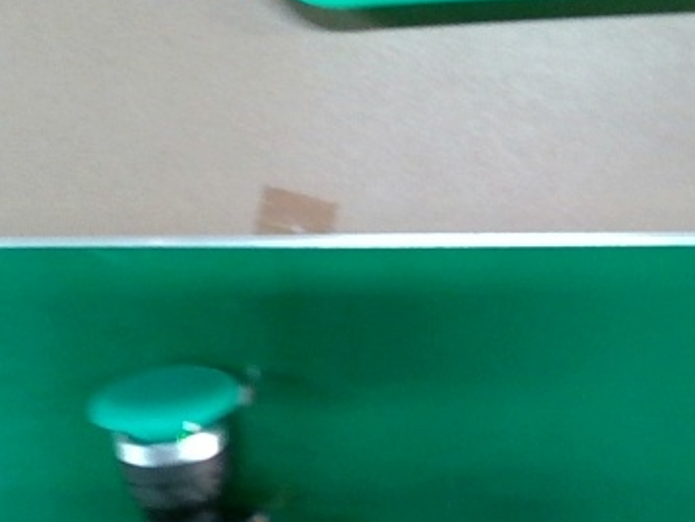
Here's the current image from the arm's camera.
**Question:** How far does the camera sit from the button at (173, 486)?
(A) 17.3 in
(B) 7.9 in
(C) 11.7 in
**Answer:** (B) 7.9 in

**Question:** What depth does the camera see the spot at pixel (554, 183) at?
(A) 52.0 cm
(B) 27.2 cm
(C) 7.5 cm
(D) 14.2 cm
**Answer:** (B) 27.2 cm

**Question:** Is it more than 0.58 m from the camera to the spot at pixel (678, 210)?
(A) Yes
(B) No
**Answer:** (B) No

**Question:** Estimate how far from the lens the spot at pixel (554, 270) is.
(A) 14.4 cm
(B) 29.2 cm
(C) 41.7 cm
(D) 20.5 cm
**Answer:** (D) 20.5 cm

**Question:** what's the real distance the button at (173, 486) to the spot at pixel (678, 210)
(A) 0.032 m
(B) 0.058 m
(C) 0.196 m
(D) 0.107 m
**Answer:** (C) 0.196 m

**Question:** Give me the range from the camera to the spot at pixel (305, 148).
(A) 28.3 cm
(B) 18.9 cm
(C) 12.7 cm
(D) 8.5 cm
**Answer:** (A) 28.3 cm

